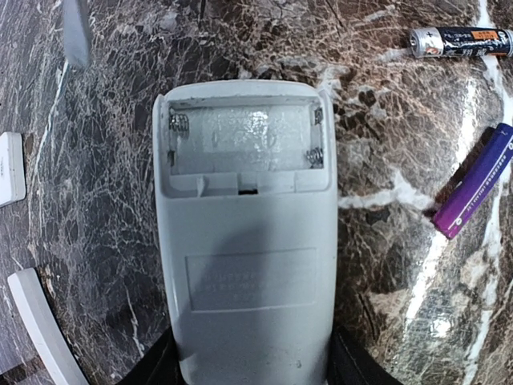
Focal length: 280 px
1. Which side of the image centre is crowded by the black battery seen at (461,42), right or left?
right
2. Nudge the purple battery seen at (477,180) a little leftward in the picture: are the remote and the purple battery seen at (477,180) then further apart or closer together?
closer together
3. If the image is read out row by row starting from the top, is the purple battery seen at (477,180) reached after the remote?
no
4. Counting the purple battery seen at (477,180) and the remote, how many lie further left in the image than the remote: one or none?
none
